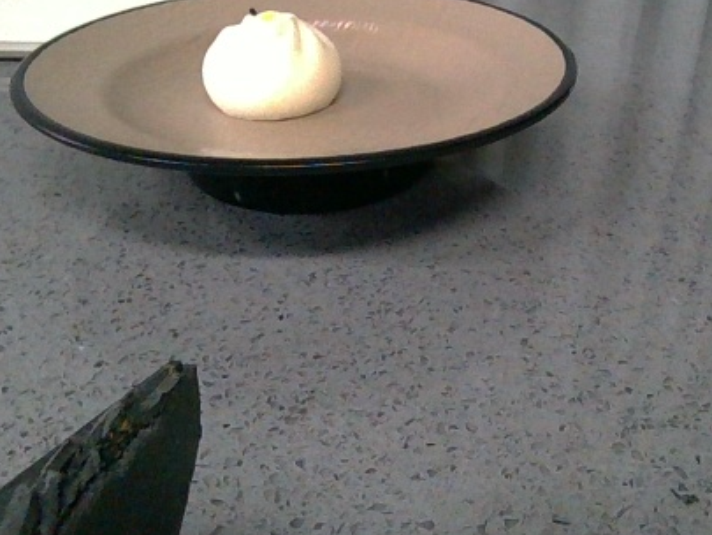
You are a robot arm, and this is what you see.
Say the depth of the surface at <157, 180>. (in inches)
12.0 in from the camera.
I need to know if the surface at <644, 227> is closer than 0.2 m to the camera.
No
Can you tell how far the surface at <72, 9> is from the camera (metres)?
Roughly 0.536 m.
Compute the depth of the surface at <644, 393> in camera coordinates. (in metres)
Around 0.188 m.
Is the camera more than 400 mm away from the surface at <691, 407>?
No
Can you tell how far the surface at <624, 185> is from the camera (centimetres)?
Roughly 29.0 cm from the viewpoint.
